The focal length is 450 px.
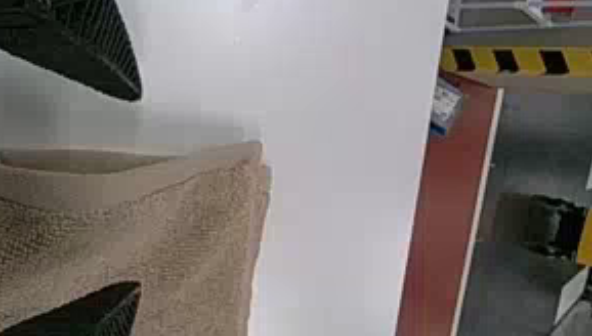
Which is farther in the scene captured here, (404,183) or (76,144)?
(404,183)

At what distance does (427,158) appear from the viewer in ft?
7.311

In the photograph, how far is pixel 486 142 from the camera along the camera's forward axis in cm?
277.8

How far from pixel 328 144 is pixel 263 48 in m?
0.092

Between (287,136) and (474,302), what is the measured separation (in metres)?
3.382

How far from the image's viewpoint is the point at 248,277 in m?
0.289

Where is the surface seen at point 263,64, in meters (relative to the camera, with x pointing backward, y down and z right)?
(-0.277, -0.063, -0.020)

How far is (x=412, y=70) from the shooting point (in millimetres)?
394

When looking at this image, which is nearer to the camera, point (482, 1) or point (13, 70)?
point (13, 70)

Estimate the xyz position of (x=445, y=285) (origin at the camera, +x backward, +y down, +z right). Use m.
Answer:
(-2.733, 0.744, 0.944)

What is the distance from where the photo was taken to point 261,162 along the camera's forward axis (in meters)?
0.286

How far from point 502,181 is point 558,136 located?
140.7 centimetres

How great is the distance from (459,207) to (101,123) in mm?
2699

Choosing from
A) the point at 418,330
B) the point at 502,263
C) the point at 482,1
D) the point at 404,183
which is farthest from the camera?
the point at 502,263

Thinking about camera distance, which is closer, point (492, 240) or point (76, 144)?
point (76, 144)

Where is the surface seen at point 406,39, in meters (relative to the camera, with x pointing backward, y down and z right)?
(-0.379, -0.108, 0.094)

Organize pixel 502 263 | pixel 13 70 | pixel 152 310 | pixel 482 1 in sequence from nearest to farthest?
pixel 13 70 < pixel 152 310 < pixel 482 1 < pixel 502 263

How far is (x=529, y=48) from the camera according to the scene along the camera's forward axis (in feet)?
5.890

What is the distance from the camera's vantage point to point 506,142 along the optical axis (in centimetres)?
308.8

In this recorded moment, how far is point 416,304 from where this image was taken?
2474 millimetres

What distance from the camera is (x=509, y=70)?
6.218ft

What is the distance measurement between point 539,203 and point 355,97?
14.442 ft

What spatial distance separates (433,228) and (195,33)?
2382 millimetres
